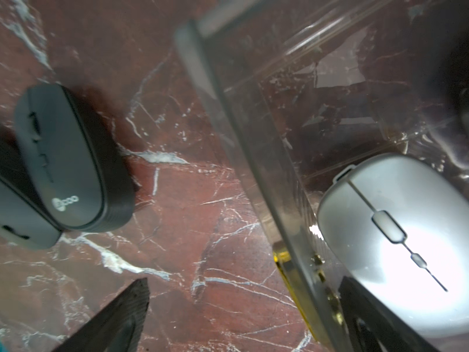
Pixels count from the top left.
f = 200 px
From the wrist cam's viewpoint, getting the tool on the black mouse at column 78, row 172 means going up.
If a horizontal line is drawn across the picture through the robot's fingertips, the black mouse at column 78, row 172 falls above it.
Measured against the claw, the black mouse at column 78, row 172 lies left.
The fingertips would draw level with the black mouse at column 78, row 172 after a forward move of 4.6 centimeters.
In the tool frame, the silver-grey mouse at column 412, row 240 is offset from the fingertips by 8.3 centimeters right, 1.8 centimeters up and 1.1 centimeters forward.
